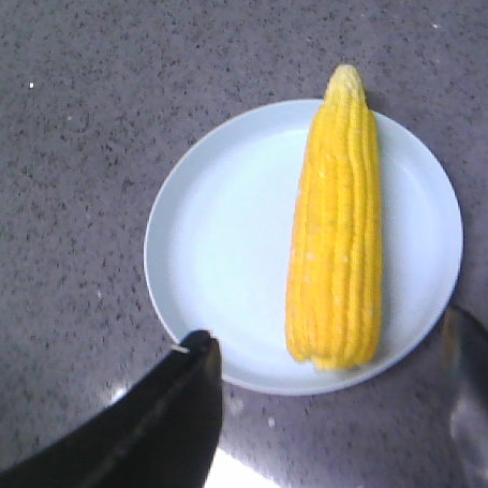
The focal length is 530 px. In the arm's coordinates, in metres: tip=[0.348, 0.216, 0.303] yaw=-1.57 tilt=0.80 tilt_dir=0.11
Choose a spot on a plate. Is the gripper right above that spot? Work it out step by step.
Plate: at (218, 230)
Where the gripper would land: (377, 426)
Gap right in the picture ≈ -0.092 m
Gap up in the picture ≈ 0.115 m
Picture right, in the arm's axes = (cos(yaw), sin(yaw)) = (cos(-1.57), sin(-1.57)) = (0.001, -1.000)
Picture up, in the arm's axes = (-sin(yaw), cos(yaw)) = (1.000, 0.001)
Move = gap right × picture right + gap up × picture up = -0.092 × (0.001, -1.000) + 0.115 × (1.000, 0.001) = (0.115, 0.092) m
Goal = tip + move = (0.348, 0.216) + (0.115, 0.092) = (0.463, 0.308) m
Distance to move = √(0.115² + 0.092²) = 0.147 m
Lined up (within 0.02 m)? 0.147 ≥ 0.02, so no
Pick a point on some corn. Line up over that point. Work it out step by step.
Corn: at (335, 265)
Where the gripper would land: (377, 426)
Gap right in the picture ≈ -0.015 m
Gap up in the picture ≈ 0.073 m
Picture right, in the arm's axes = (cos(yaw), sin(yaw)) = (cos(-1.57), sin(-1.57)) = (0.001, -1.000)
Picture up, in the arm's axes = (-sin(yaw), cos(yaw)) = (1.000, 0.001)
Move = gap right × picture right + gap up × picture up = -0.015 × (0.001, -1.000) + 0.073 × (1.000, 0.001) = (0.073, 0.015) m
Goal = tip + move = (0.348, 0.216) + (0.073, 0.015) = (0.421, 0.231) m
Distance to move = √(0.073² + 0.015²) = 0.075 m
Lined up to begin with (within 0.02 m)? 0.075 ≥ 0.02, so no
